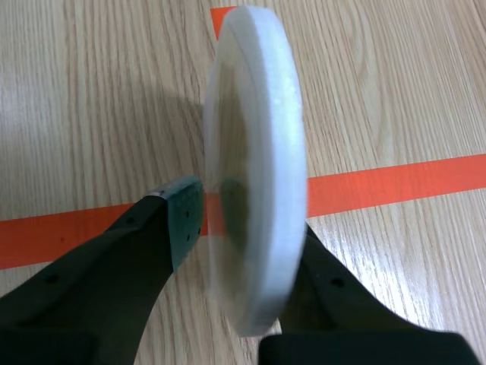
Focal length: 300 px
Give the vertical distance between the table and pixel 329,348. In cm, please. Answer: About 10.0 centimeters
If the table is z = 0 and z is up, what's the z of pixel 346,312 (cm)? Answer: About 8.9 centimeters
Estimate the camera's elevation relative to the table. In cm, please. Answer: About 14.4 centimeters
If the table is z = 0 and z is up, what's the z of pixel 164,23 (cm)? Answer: About 0.0 centimeters
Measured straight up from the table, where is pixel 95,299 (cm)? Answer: About 6.9 centimeters
